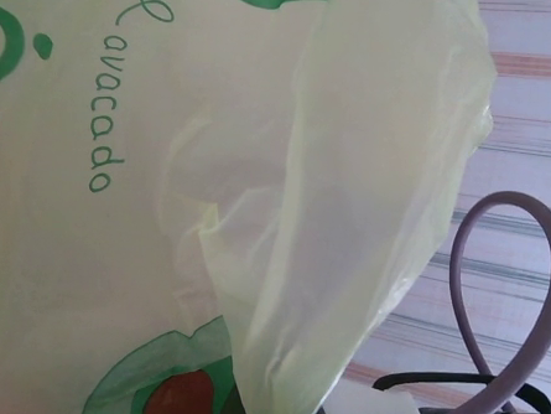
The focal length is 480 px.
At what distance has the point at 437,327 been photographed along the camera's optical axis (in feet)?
2.57

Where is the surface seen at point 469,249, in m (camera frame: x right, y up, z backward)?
(0.298, -0.065, -0.744)

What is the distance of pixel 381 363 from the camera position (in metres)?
0.83

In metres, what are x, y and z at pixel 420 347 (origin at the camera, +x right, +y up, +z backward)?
(0.239, -0.232, -0.798)

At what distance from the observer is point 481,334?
759 millimetres

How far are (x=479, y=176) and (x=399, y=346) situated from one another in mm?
307

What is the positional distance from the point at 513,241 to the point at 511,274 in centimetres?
5.2

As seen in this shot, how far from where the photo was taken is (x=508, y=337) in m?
0.74

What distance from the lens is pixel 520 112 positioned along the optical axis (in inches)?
27.16

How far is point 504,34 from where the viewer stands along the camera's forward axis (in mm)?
680

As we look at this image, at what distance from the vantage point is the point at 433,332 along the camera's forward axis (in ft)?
2.58

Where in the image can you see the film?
(121, 161)

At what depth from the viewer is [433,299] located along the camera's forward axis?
2.545 ft

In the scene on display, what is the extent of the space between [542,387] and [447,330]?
0.520 ft
